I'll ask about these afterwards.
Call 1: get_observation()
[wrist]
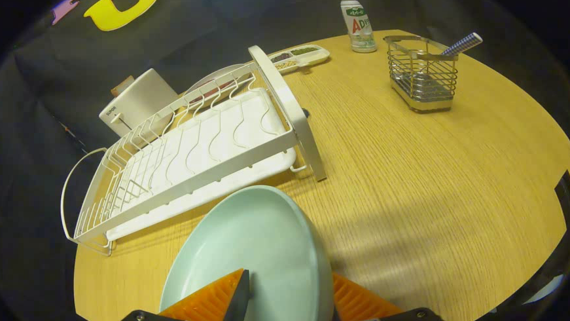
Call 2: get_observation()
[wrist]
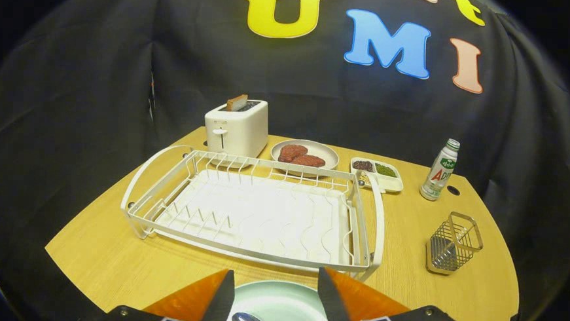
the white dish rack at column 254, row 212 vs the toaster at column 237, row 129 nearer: The white dish rack.
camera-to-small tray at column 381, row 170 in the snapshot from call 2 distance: 23.7 inches.
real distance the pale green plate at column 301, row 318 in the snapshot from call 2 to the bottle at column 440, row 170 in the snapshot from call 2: 20.1 inches.
